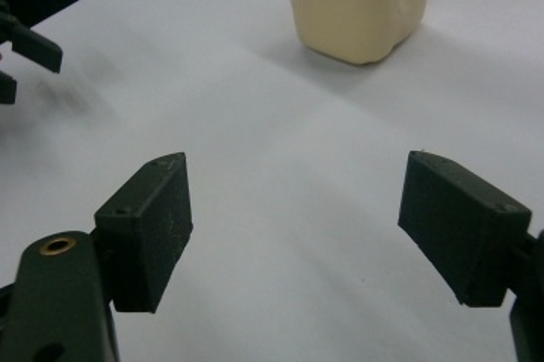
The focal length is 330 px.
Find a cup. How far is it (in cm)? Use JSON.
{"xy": [358, 26], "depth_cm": 22.3}
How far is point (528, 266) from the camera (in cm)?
6.9
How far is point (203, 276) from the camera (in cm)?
18.7
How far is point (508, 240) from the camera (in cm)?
7.2
